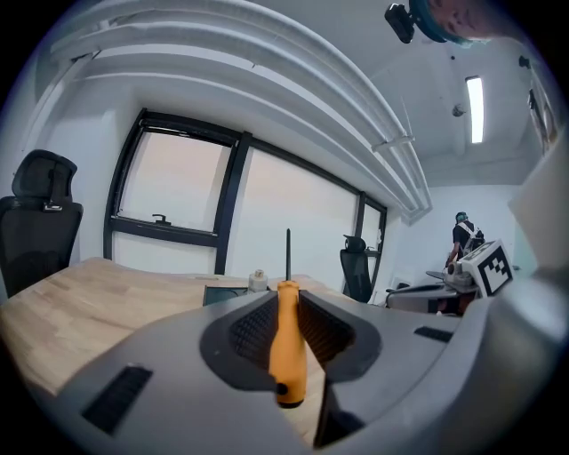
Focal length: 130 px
Give an estimate of the distance between the spot at pixel (190, 145) and the spot at pixel (277, 237). Measure in centimeters. Leave out the unit.
104.0
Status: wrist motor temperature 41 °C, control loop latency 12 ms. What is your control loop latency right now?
My control loop latency is 12 ms.
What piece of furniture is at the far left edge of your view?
A black office chair.
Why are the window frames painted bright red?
They aren't red; they're black.
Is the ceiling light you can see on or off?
The ceiling light is on.
Camera distance of the spot at pixel (277, 237) (centimeters)? Leave out the unit.
121.0
What distance is the handle at (287, 342) from the camera at (centimeters)? Leave out the unit.
9.3
how far is it the handle at (287, 342) to the spot at pixel (281, 227)
Measure in centimeters. Leave out the unit.
113.2
